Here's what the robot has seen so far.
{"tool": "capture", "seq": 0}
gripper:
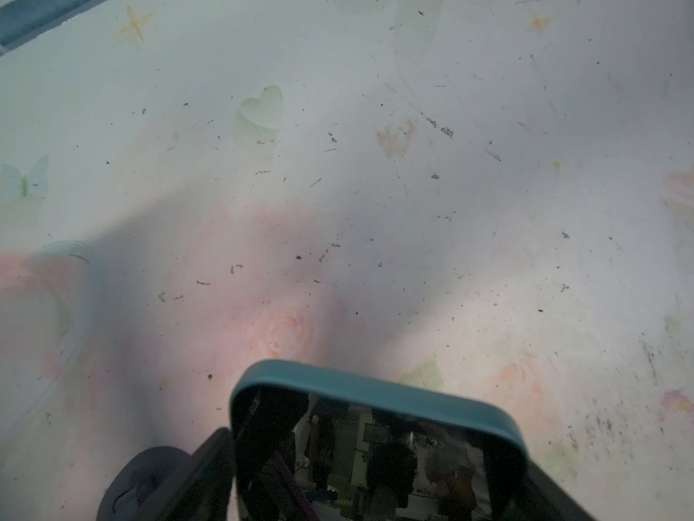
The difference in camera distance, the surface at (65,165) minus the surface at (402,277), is 0.042 metres.
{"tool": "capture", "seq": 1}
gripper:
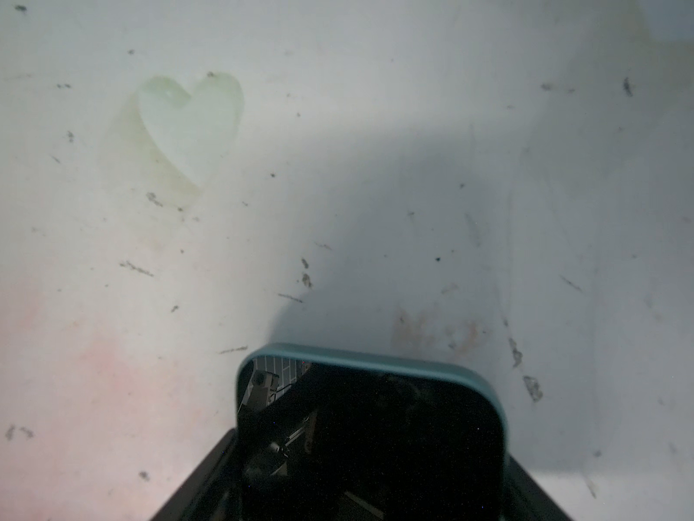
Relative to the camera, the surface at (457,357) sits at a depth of 0.094 metres.
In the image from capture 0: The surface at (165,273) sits 0.212 metres from the camera.
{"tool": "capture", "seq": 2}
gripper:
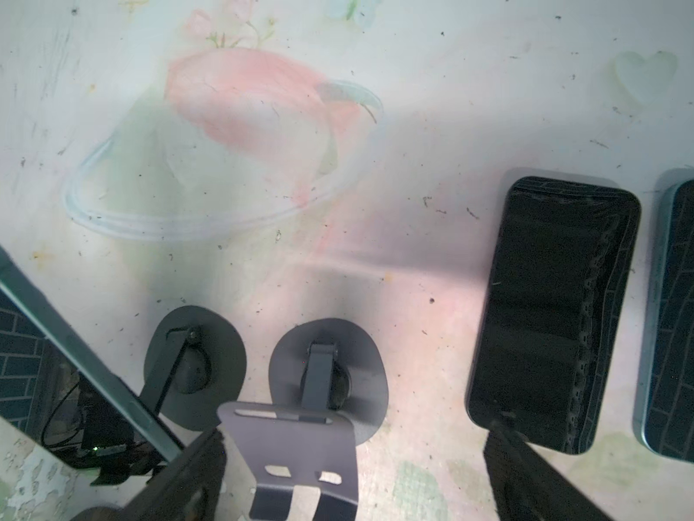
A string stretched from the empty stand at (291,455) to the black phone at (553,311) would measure 0.166 metres.
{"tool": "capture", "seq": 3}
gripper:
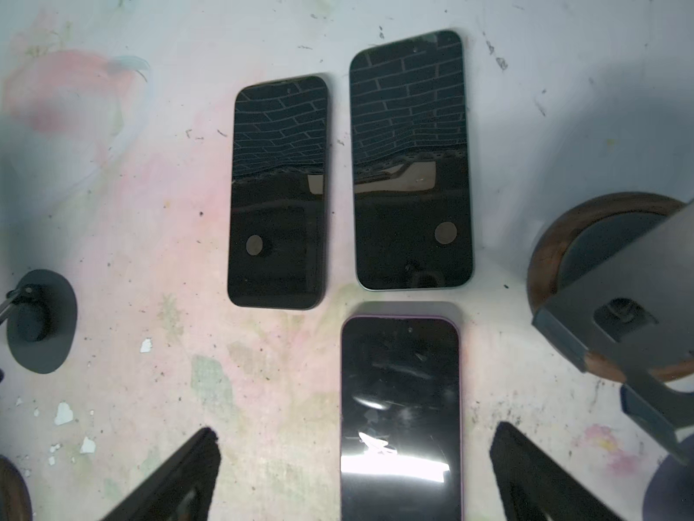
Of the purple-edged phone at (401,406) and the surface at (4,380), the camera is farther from the surface at (4,380).
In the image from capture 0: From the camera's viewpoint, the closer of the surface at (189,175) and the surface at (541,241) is the surface at (541,241).
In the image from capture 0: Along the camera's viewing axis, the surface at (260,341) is 0.196 metres out.
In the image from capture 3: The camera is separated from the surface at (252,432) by 0.202 metres.
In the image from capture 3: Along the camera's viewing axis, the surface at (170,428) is 0.219 metres out.
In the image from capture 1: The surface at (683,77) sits 0.091 metres from the camera.
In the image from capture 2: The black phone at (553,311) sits 0.175 metres from the camera.
